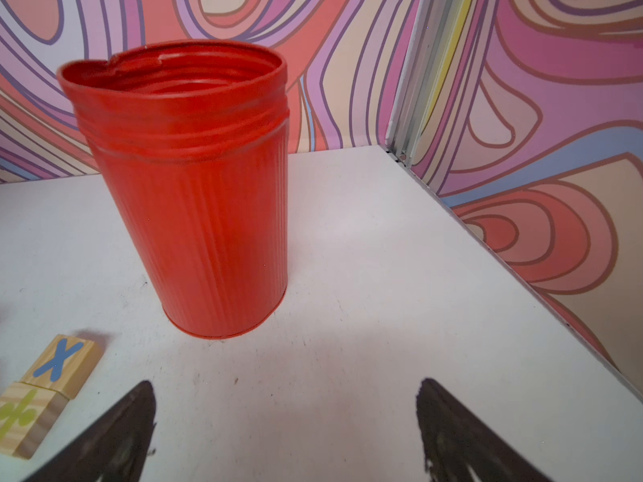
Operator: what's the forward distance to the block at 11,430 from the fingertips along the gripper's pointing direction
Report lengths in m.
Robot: 0.024 m
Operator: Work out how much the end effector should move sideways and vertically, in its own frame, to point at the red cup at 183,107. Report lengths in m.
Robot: 0.039 m left, 0.084 m up
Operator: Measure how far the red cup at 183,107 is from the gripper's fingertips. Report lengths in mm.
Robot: 103 mm
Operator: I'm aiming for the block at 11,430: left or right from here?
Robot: Left
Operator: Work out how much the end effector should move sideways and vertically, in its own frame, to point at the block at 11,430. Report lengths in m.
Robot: 0.152 m left, 0.064 m down
